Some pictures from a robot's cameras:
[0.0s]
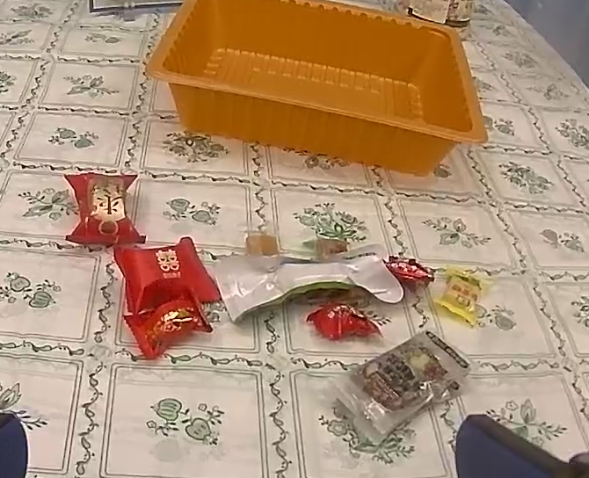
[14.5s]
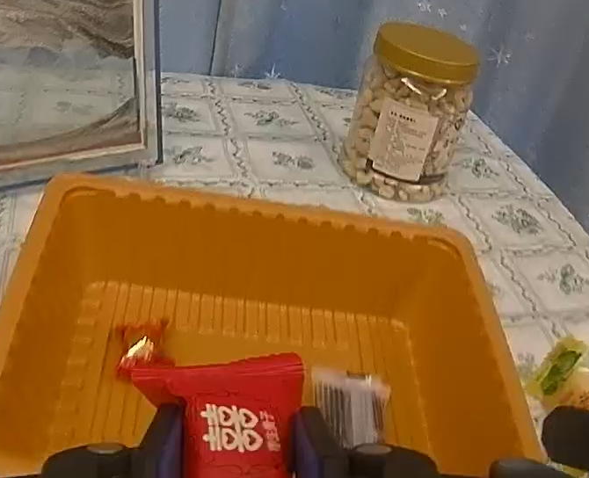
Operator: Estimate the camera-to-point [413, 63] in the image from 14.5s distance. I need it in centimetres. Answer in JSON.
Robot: {"value_cm": 52.2}
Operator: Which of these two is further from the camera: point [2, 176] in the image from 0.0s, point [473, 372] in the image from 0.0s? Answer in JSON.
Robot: {"value": "point [2, 176] in the image from 0.0s"}
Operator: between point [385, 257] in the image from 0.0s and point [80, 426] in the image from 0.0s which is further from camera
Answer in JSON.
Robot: {"value": "point [385, 257] in the image from 0.0s"}
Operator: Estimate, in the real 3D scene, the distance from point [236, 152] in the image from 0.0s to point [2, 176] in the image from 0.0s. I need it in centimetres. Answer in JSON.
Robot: {"value_cm": 18.8}
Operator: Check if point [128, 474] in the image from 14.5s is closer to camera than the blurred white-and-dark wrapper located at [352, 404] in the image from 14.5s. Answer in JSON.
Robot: {"value": true}
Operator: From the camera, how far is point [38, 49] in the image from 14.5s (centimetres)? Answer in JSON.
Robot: {"value_cm": 44.0}
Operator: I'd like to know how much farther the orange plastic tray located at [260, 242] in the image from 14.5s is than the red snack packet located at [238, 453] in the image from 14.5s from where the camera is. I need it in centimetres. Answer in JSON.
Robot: {"value_cm": 27.2}
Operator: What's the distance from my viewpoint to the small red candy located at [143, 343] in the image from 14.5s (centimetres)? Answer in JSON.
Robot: {"value_cm": 36.1}
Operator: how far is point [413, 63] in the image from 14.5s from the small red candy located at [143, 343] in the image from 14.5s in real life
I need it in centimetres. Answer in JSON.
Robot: {"value_cm": 31.7}
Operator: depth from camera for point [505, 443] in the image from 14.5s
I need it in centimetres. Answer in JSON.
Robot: {"value_cm": 31.5}
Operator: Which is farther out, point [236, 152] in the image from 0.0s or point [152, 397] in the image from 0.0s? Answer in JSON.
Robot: {"value": "point [236, 152] in the image from 0.0s"}
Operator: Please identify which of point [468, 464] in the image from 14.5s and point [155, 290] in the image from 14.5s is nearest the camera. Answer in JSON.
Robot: {"value": "point [468, 464] in the image from 14.5s"}
